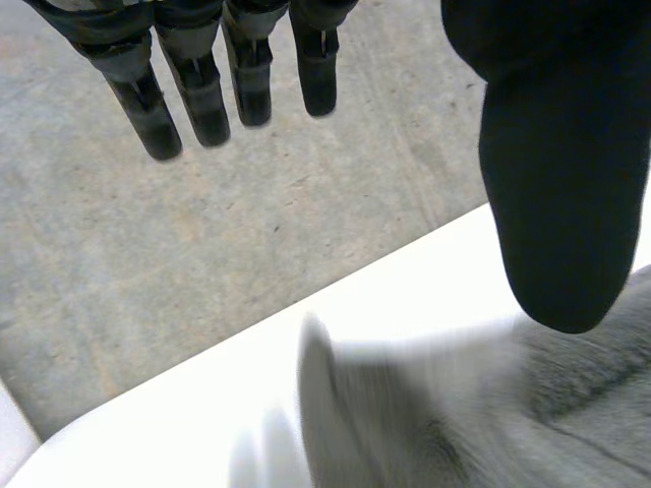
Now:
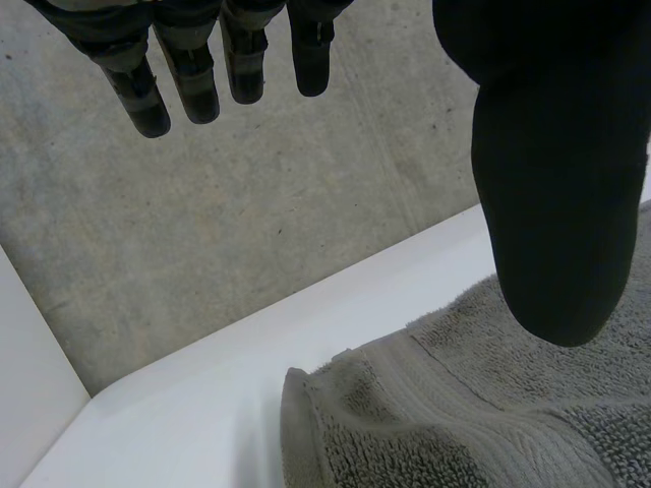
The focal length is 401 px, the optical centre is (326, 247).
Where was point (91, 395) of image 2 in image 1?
[42, 439]
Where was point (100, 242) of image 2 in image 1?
[53, 245]
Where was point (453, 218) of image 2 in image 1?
[477, 209]
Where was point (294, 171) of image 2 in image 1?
[292, 156]
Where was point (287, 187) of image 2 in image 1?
[284, 175]
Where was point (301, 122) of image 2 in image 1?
[299, 98]
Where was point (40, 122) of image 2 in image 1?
out of view
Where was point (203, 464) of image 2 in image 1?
out of view
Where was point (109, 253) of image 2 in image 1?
[65, 259]
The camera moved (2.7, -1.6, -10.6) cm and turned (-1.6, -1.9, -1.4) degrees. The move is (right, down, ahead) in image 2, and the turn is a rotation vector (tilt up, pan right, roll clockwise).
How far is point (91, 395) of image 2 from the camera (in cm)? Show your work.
Match in image 1: (42, 439)
Lens distortion: small
Without the rotation = (42, 439) rotated by (1.6, 1.9, 1.4) degrees = (61, 415)
Disparity in x = 61 - 91 = -30 px
Pixels from centre = 61 - 326 = -265 px
Depth = (focal length * move right - pixels from centre * move ahead) / disparity = (401 * 2.7 - (-265) * (-10.6)) / (-30) = (1082.7 - 2809) / (-30) = -1726.3 / (-30) = 57.5 cm
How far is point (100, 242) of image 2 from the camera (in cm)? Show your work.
Match in image 1: (53, 245)
Lens distortion: small
Without the rotation = (53, 245) rotated by (1.6, 1.9, 1.4) degrees = (72, 228)
Disparity in x = 72 - 100 = -28 px
Pixels from centre = 72 - 326 = -254 px
Depth = (focal length * move right - pixels from centre * move ahead) / disparity = (401 * 2.7 - (-254) * (-10.6)) / (-28) = (1082.7 - 2692.4) / (-28) = -1609.7 / (-28) = 57.5 cm
